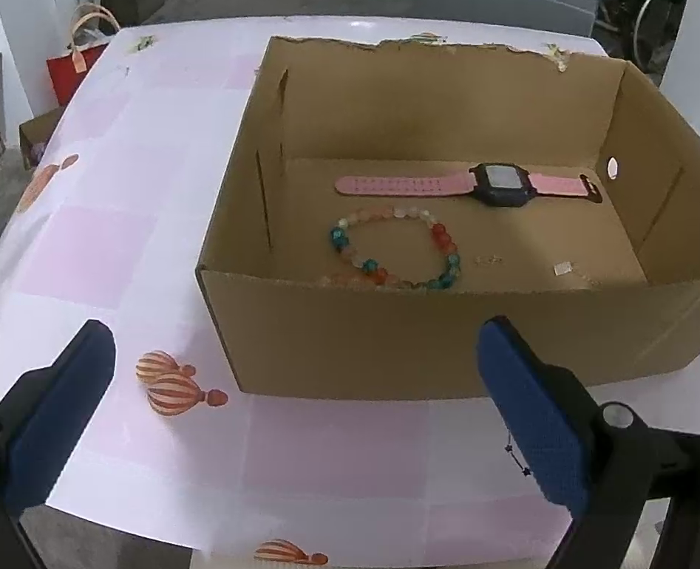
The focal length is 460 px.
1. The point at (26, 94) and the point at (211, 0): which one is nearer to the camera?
the point at (26, 94)
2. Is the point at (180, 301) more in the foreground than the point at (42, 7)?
yes
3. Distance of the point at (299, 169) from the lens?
~36.9 cm
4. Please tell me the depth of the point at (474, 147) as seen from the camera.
~36.6 cm
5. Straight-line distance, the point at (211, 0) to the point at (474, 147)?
~216.2 cm
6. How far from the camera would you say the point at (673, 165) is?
~25.9 cm
